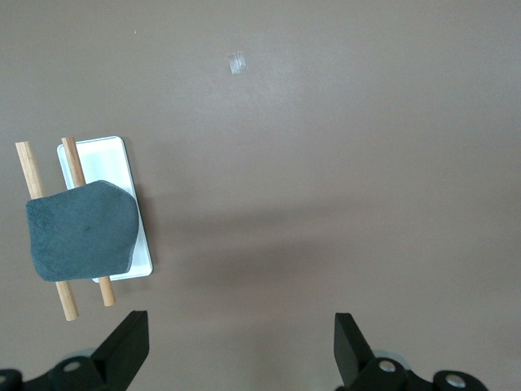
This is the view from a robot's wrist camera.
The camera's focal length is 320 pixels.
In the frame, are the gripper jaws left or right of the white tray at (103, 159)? right
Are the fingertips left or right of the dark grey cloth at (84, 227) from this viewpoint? right
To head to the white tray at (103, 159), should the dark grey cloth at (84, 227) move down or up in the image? up
